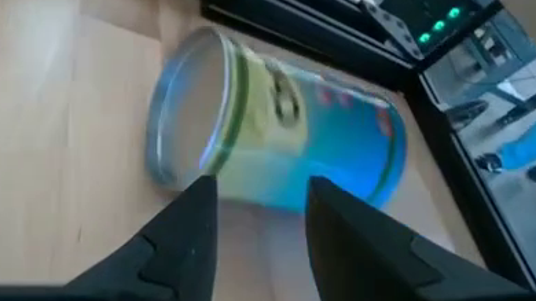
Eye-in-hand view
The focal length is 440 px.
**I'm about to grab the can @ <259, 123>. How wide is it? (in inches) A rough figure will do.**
It measures about 2 in.

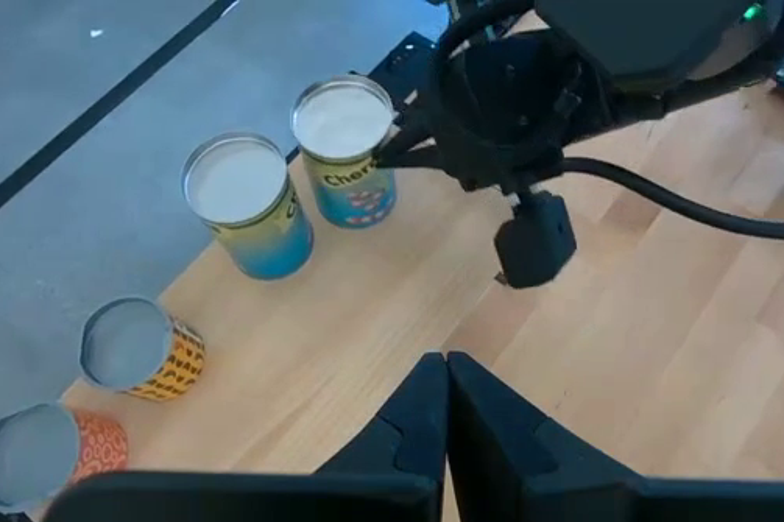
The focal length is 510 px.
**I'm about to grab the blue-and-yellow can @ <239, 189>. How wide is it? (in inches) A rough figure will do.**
It measures about 2 in.

